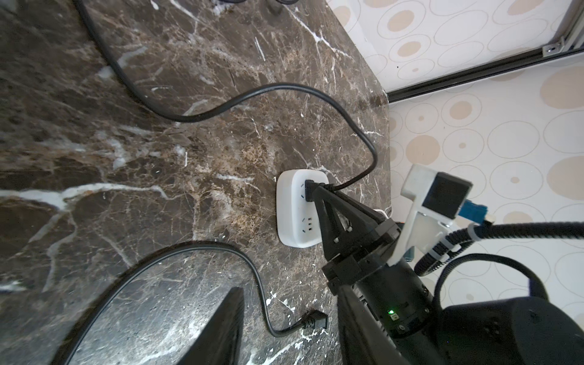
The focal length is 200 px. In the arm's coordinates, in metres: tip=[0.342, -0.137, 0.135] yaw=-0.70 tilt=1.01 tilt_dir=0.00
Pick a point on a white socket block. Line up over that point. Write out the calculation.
White socket block: pixel (297, 217)
Where the gripper would land: (176, 257)
Gap right in the image ≈ 0.126 m
Gap up in the image ≈ 0.028 m
Image right, in the arm's axes = (cos(yaw), sin(yaw)) = (cos(-0.70), sin(-0.70)) = (0.765, -0.644)
Image up, in the arm's axes = (-sin(yaw), cos(yaw)) = (0.644, 0.765)
Move = gap right × image right + gap up × image up = 0.126 × (0.765, -0.644) + 0.028 × (0.644, 0.765) = (0.114, -0.060) m
Goal = tip + move = (0.342, -0.137) + (0.114, -0.060) = (0.456, -0.197) m
Length of the move = √(0.114² + (-0.060)²) = 0.129 m
Lined up to begin with (within 0.02 m)? 0.129 ≥ 0.02, so no
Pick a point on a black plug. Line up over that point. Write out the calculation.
Black plug: pixel (317, 318)
Where the gripper would land: (176, 257)
Gap right in the image ≈ 0.202 m
Gap up in the image ≈ -0.117 m
Image right, in the arm's axes = (cos(yaw), sin(yaw)) = (cos(-0.70), sin(-0.70)) = (0.765, -0.644)
Image up, in the arm's axes = (-sin(yaw), cos(yaw)) = (0.644, 0.765)
Move = gap right × image right + gap up × image up = 0.202 × (0.765, -0.644) + (-0.117) × (0.644, 0.765) = (0.079, -0.220) m
Goal = tip + move = (0.342, -0.137) + (0.079, -0.220) = (0.421, -0.357) m
Length of the move = √(0.079² + (-0.220)²) = 0.234 m
Lined up to begin with (within 0.02 m)? 0.234 ≥ 0.02, so no
